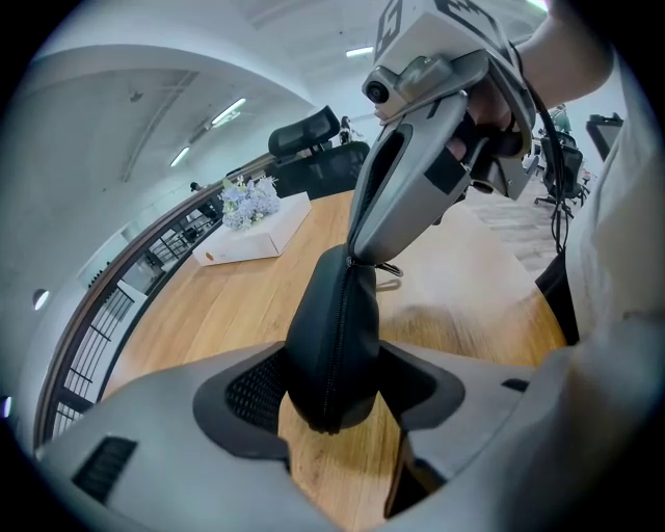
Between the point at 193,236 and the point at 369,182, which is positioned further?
the point at 193,236

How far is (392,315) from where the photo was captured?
0.541ft

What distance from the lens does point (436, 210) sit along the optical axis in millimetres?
67

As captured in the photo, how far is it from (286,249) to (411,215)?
0.30 m

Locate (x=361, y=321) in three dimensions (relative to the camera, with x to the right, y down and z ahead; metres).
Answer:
(0.020, 0.037, 0.100)

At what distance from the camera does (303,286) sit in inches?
9.37

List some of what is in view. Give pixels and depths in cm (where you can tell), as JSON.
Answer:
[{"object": "black glasses case", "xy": [333, 343]}, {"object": "black office chair", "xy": [310, 137], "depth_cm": 56.6}, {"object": "box", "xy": [249, 238], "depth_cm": 30.5}]

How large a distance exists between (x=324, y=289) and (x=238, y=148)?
5.83 meters

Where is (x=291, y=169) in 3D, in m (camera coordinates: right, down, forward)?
(-0.202, -0.487, 0.714)

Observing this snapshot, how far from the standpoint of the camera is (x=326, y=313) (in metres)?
0.10

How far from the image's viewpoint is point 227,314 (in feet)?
0.79

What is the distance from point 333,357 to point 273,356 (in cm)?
3.8

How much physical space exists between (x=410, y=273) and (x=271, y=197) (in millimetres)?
344

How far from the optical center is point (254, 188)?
1.077 feet

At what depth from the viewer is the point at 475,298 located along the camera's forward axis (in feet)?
0.46

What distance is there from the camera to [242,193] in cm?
32.3

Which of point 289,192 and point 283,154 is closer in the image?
point 283,154
